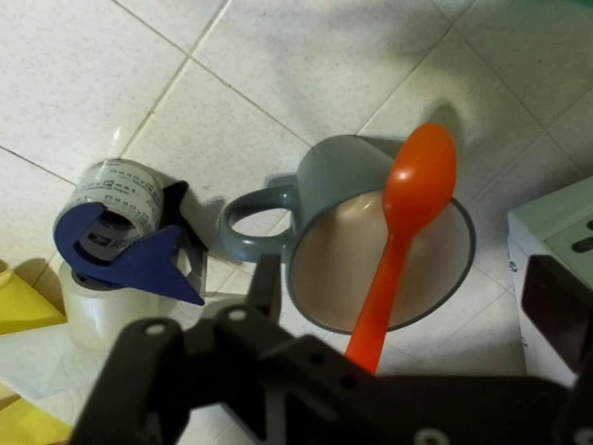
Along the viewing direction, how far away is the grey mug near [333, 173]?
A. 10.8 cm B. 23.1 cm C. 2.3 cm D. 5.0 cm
B.
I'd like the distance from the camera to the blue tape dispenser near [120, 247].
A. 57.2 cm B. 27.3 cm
B.
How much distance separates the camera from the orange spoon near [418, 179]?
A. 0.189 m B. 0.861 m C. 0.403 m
A.
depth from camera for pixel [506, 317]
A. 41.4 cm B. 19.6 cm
A.
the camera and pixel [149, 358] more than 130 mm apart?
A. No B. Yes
A.
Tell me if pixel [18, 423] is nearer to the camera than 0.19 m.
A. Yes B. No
B.
